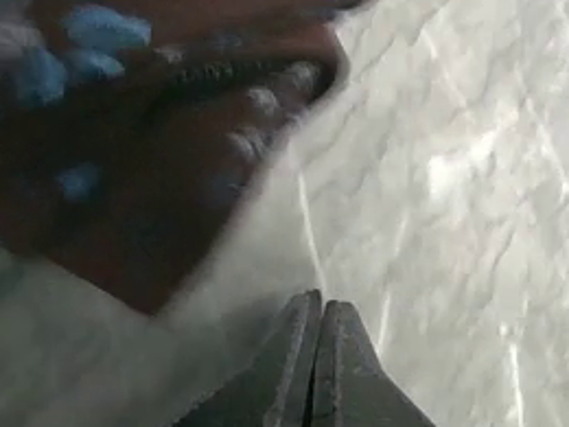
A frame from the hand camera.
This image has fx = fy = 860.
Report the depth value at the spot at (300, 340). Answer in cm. 12.0 centimeters
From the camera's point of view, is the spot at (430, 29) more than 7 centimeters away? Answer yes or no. yes
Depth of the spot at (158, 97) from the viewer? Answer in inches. 4.5 inches
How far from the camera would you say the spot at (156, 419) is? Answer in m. 0.138 meters
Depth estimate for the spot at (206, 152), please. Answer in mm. 120 millimeters
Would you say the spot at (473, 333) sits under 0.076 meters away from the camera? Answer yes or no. no
